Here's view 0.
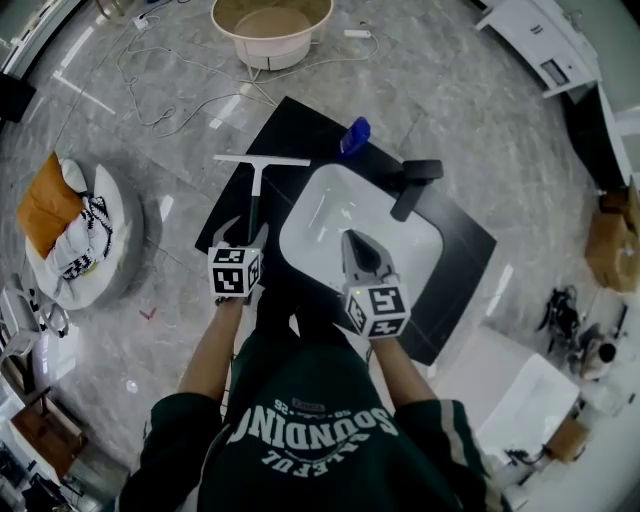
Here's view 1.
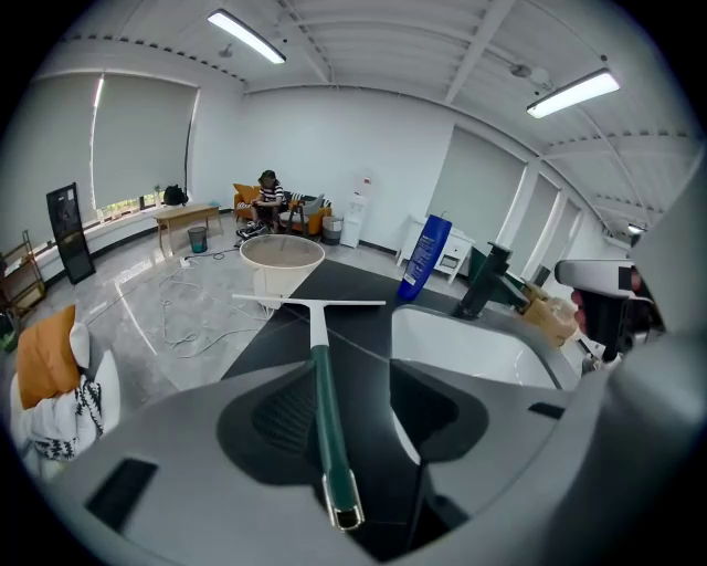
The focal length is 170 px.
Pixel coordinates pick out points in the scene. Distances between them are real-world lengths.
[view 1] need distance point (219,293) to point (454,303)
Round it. They're about 5 feet apart.
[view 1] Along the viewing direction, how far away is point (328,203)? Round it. About 9 feet.
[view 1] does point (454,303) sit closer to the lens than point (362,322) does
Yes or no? No.
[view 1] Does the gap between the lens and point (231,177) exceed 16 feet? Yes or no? No.
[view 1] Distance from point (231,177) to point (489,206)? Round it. Somewhere around 16 feet.
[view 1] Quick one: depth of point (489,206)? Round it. Somewhere near 7 feet.
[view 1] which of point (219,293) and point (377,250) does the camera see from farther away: Point (377,250) is further away.
